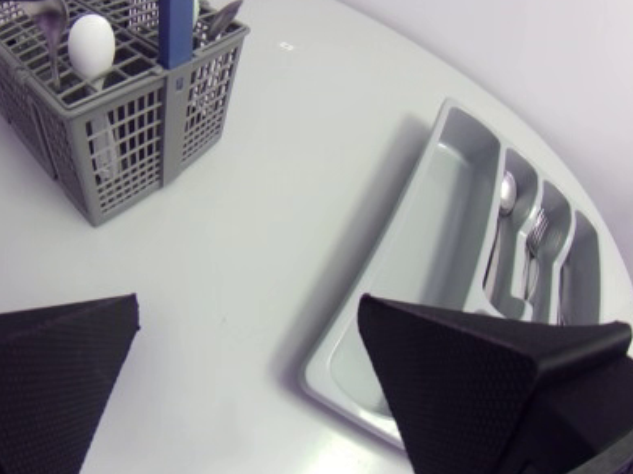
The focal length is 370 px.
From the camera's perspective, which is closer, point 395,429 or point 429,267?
point 395,429

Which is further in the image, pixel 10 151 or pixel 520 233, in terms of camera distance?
pixel 520 233

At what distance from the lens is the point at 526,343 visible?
0.052m

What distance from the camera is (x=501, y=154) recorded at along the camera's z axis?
1.236 ft

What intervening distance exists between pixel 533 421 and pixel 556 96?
71.7cm

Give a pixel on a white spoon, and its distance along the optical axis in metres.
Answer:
(88, 42), 0.142 metres

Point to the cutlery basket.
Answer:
(130,122)

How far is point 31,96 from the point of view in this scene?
16.2 centimetres

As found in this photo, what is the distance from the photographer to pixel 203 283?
0.820 feet

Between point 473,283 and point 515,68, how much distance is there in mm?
505

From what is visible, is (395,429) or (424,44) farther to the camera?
(424,44)

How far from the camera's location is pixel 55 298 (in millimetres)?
203

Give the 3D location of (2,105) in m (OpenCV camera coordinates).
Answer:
(-0.279, -0.116, 0.226)

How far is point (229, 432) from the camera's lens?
0.206 metres

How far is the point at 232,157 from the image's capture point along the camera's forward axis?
31.7 cm

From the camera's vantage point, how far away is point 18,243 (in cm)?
20.7

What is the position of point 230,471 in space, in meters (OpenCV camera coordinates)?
(-0.047, 0.149, 0.193)

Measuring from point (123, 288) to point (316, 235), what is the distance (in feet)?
0.516

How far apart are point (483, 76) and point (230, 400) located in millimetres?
670

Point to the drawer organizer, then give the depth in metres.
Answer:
(429, 245), 0.343 metres
